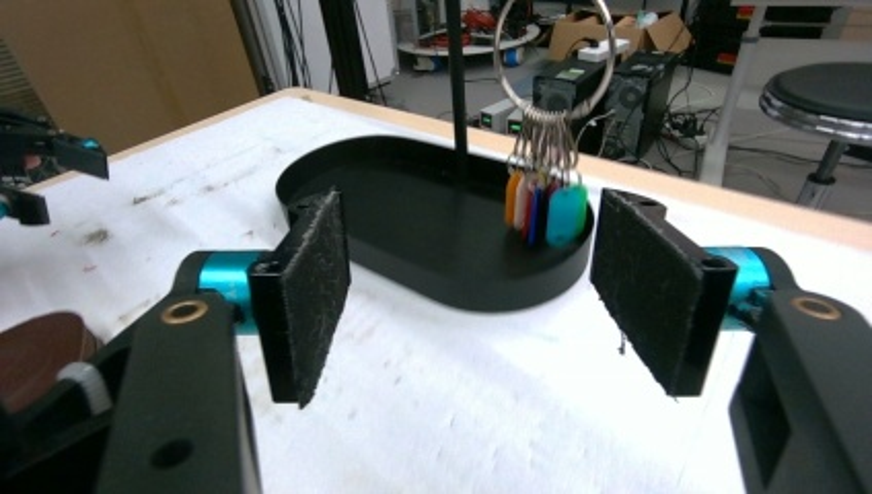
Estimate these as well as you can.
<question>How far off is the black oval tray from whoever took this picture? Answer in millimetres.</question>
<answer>About 387 millimetres</answer>
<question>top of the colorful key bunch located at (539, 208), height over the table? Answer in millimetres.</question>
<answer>About 57 millimetres</answer>
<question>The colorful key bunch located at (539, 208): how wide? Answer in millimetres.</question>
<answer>About 61 millimetres</answer>
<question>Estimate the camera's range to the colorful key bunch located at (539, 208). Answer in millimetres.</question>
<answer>About 329 millimetres</answer>
